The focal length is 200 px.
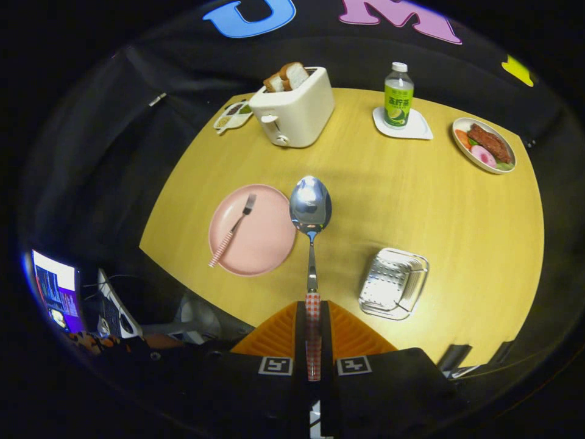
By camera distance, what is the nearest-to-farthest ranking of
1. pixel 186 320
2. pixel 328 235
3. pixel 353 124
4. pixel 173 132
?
pixel 328 235, pixel 353 124, pixel 173 132, pixel 186 320

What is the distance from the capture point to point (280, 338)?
8.9 cm

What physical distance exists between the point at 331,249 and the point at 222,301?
0.274m

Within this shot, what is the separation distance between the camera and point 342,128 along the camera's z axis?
1.459 feet

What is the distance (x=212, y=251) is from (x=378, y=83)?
0.749 m

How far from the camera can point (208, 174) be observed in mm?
542

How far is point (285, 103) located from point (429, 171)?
1.066 ft

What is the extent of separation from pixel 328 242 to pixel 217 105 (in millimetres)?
1028

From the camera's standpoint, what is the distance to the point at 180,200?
548mm

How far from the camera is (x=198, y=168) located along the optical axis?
573 millimetres

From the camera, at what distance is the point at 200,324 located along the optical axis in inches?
45.82

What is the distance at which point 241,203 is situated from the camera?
44.4 centimetres

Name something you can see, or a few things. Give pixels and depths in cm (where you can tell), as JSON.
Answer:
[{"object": "fork", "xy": [233, 230], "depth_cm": 41.9}, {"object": "table", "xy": [457, 231], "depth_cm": 27.4}, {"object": "spoon", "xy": [311, 210]}, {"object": "plate", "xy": [267, 244], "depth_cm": 39.1}]

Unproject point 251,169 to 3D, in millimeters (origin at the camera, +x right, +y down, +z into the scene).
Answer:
(-107, -145, 489)

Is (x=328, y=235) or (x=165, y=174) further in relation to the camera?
(x=165, y=174)

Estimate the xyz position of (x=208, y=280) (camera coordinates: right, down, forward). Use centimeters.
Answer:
(-20.1, 15.8, 41.9)

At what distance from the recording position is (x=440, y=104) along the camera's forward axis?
1.237 ft

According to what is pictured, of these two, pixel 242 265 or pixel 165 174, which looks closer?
pixel 242 265
